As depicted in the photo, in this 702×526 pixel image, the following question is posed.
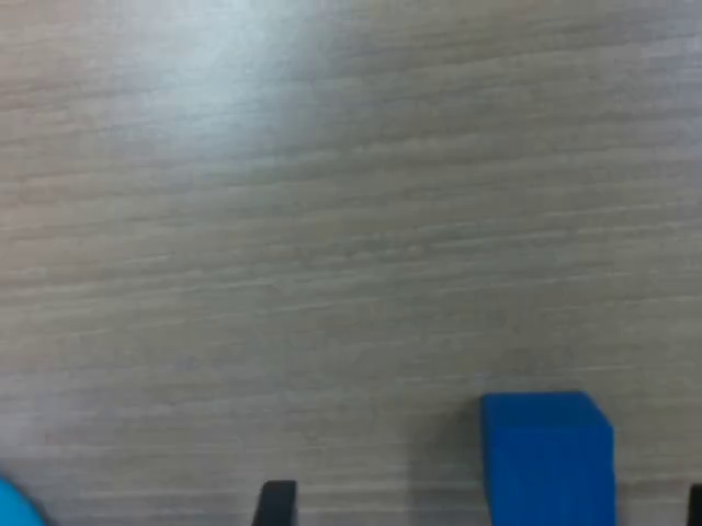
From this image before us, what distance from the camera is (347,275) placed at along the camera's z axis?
16.8 cm

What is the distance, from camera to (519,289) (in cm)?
16.5

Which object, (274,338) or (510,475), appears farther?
(274,338)

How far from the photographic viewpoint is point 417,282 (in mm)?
167

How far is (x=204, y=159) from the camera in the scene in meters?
0.17

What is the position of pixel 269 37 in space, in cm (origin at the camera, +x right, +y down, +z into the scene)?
(-2.0, -5.6, 16.5)

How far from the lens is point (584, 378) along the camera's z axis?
0.17 meters

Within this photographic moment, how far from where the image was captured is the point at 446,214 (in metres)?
0.17

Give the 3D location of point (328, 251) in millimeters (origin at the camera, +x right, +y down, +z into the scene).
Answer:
(-5, -3, 168)

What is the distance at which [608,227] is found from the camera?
0.16 meters

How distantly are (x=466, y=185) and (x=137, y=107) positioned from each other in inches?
3.31

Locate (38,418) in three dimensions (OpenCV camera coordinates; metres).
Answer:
(-0.081, 0.040, 0.178)

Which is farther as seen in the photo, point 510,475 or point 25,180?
point 25,180

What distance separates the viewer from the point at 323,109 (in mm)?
165

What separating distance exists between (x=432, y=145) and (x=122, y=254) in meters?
0.08

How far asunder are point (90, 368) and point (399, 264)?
3.33 inches

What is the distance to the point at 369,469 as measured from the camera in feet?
0.56

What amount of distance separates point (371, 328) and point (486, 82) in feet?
0.22

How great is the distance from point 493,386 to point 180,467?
83 mm

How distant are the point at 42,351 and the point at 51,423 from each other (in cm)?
1.9
